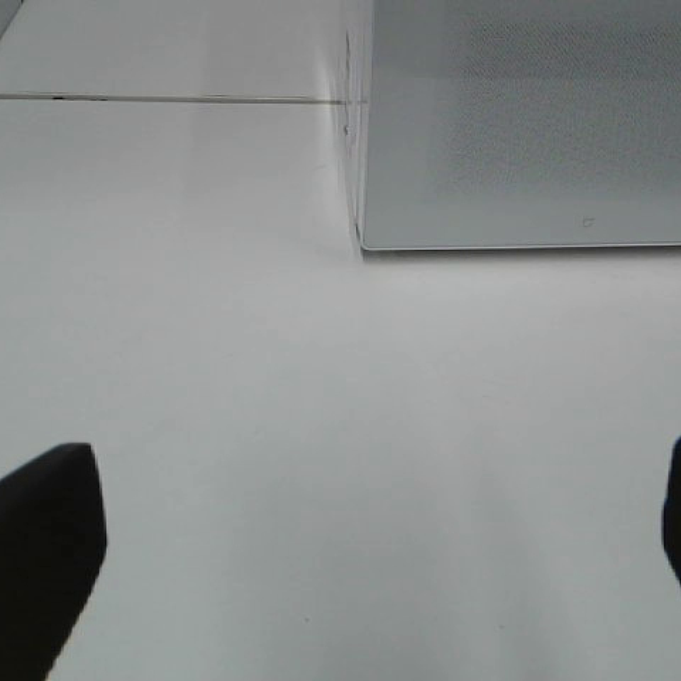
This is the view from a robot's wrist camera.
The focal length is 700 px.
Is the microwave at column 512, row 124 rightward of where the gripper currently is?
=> yes
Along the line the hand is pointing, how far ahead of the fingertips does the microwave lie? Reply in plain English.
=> Roughly 14.5 in.
